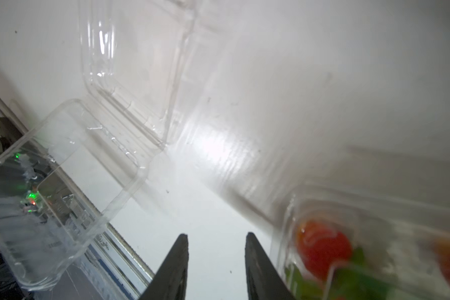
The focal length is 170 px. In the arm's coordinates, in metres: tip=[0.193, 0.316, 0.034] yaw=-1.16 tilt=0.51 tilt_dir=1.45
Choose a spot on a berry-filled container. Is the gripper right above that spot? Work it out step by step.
Berry-filled container: at (360, 234)
Where the gripper would land: (228, 216)
Offset right in the picture ≈ 0.072 m
Offset up in the picture ≈ 0.010 m (measured parallel to the ground, though from here the point appears below the landing spot)
Picture right, in the arm's axes = (cos(yaw), sin(yaw)) = (cos(-1.16), sin(-1.16)) = (0.399, -0.917)
Picture up, in the arm's axes = (-sin(yaw), cos(yaw)) = (0.917, 0.399)
Move = offset right × picture right + offset up × picture up = 0.072 × (0.399, -0.917) + 0.010 × (0.917, 0.399) = (0.038, -0.062) m
Goal = tip + move = (0.193, 0.316) + (0.038, -0.062) = (0.231, 0.254) m
Length of the move = √(0.038² + (-0.062)²) = 0.073 m
Lined up (within 0.02 m)? 0.073 ≥ 0.02, so no
